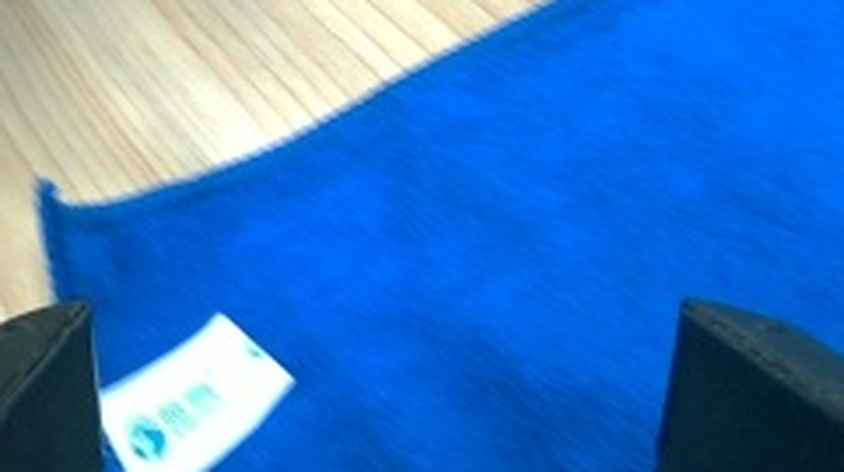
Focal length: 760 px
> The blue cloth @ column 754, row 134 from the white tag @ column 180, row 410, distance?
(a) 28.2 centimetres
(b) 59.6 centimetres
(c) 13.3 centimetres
c
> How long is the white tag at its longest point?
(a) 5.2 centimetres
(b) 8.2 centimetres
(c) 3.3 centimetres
c
